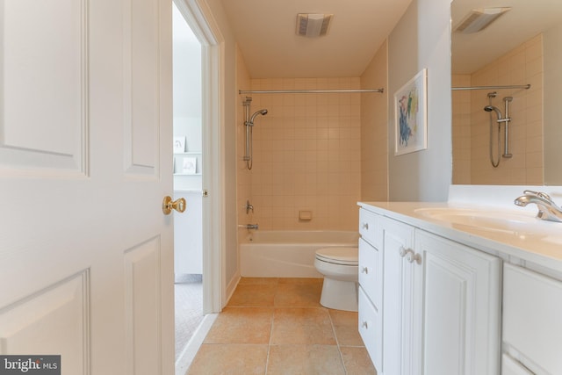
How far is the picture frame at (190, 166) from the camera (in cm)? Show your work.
Edge pixels: (189, 157), (189, 174)
Physical span ≈ 23.6 cm
Apparent span = 174 − 157 = 17 px
Focal length ≈ 260 px
Distance from the camera = focal length × physical span / apparent span = 260 × 23.6 / 17 = 360.9 cm
